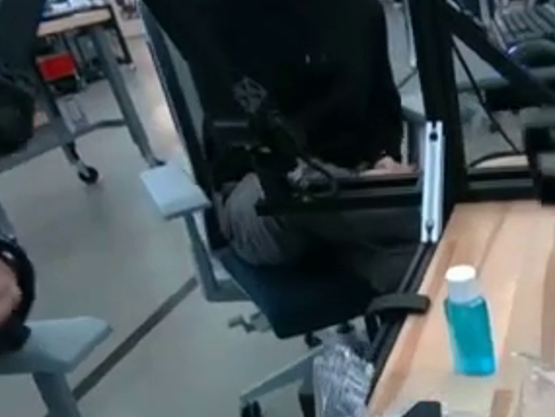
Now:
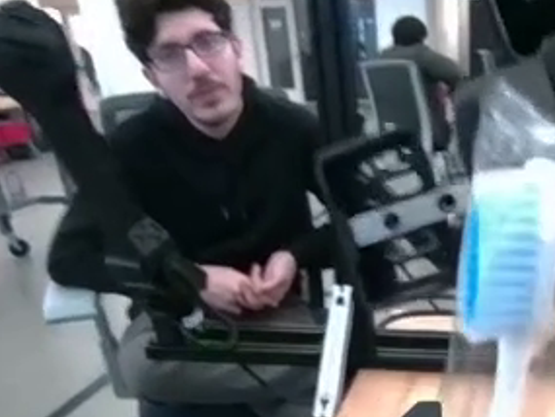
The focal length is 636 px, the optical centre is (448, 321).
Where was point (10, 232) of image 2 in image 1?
[78, 160]
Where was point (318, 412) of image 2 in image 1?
[425, 236]
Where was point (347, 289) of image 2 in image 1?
[438, 124]
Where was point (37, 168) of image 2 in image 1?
[92, 96]
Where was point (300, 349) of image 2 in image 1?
[399, 191]
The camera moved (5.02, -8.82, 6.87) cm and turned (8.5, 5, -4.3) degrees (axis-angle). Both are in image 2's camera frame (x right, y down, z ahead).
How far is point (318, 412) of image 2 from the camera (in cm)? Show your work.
In image 1: (425, 236)
Lens distortion: small
Without the rotation = (425, 236) rotated by (-8.5, -5, 4.3) degrees = (372, 327)
Shift in y = 327 - 412 = -85 px
Pixels from centre = 327 - 321 = 6 px
Depth = (focal length · move down - pixels from centre · move ahead) / shift = (636 · (-8.82) - 6 · 6.87) / (-85) = (-5609.52 - 41.22) / (-85) = -5650.74 / (-85) = 66.5 cm
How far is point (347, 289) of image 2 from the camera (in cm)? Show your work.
In image 1: (438, 124)
Lens distortion: small
Without the rotation = (438, 124) rotated by (-8.5, -5, 4.3) degrees = (394, 221)
Shift in y = 221 - 289 = -68 px
Pixels from centre = 221 - 321 = -100 px
Depth = (focal length · move down - pixels from centre · move ahead) / shift = (636 · (-8.82) - (-100) · 6.87) / (-68) = (-5609.52 - (-687)) / (-68) = -4922.52 / (-68) = 72.4 cm
